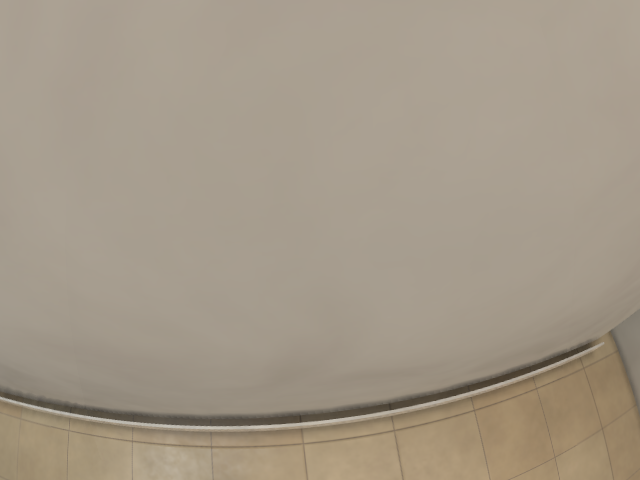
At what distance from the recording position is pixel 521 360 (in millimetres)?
873

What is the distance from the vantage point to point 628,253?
369 millimetres

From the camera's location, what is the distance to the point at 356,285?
0.994 ft

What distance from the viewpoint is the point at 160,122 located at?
0.484ft

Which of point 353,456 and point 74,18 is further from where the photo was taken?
point 353,456

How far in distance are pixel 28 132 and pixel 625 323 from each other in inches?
75.68

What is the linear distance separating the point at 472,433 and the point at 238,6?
1267 millimetres

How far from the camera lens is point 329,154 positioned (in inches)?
7.11

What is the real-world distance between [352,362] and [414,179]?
393 millimetres

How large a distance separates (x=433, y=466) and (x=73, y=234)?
1.16 meters

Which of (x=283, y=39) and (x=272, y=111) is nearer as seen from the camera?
(x=283, y=39)

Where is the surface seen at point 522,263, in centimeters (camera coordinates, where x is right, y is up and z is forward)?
(23.1, -2.7, 32.0)

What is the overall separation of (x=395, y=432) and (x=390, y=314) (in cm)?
82.1

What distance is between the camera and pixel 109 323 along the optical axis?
12.61 inches

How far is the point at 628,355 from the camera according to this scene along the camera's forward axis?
98.0 centimetres

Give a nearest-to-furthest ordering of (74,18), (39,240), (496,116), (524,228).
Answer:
(74,18) → (496,116) → (39,240) → (524,228)

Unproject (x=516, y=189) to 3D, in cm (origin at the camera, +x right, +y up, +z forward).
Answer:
(15.4, 4.0, 22.0)

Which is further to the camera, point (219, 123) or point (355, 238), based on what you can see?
point (355, 238)

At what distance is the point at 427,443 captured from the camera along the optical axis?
911mm

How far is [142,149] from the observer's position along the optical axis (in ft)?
0.52

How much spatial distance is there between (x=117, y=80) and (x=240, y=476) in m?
1.12

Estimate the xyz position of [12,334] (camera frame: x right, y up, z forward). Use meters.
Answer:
(-0.501, -0.154, 0.342)

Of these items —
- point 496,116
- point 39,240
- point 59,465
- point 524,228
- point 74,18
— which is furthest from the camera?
point 59,465
